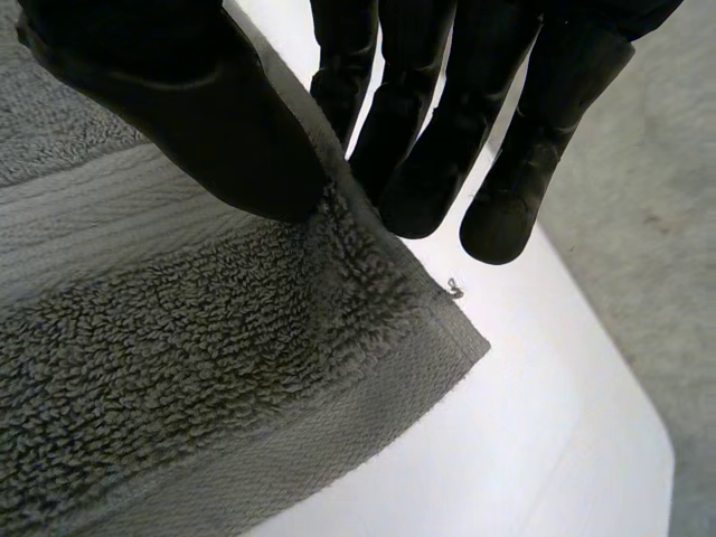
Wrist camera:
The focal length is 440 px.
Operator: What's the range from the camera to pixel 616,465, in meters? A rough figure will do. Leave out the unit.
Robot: 0.38
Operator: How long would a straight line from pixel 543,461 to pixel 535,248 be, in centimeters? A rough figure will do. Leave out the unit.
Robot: 27
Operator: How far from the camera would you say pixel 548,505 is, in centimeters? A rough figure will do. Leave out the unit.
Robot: 29
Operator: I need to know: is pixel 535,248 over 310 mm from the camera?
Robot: Yes.
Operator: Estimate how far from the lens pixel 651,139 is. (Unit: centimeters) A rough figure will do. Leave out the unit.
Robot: 48
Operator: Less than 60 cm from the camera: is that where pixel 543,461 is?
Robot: Yes.
